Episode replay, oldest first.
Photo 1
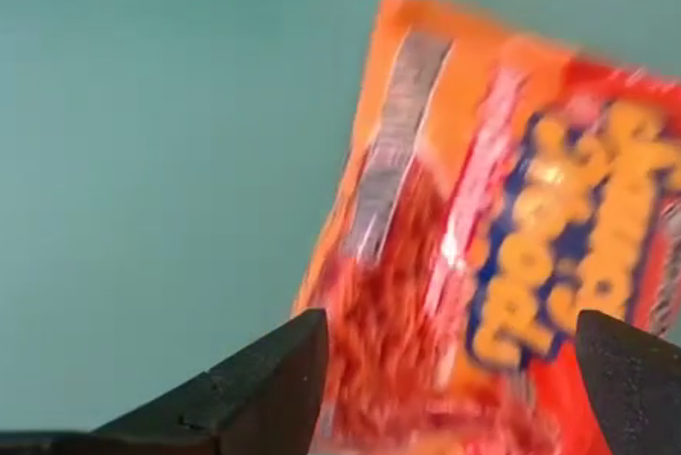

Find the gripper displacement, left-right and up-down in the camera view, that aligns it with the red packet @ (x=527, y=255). right by 0.024 metres, then up by 0.004 metres
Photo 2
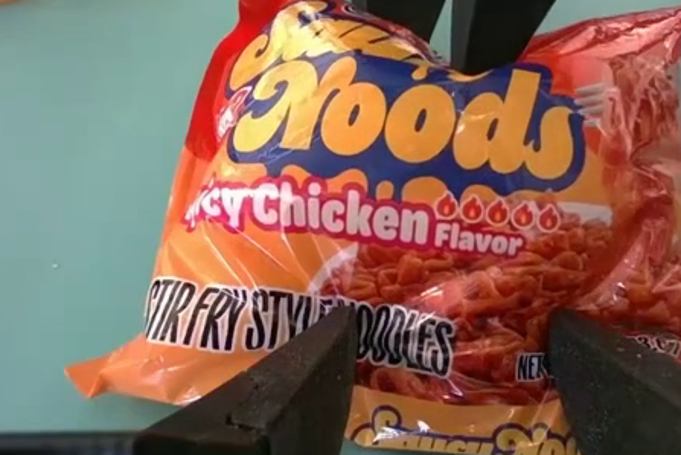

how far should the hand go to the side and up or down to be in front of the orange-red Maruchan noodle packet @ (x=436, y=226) left by 0.005 metres, then up by 0.024 metres
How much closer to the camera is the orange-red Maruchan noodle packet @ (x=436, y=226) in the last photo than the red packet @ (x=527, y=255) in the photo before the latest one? 0.042 metres
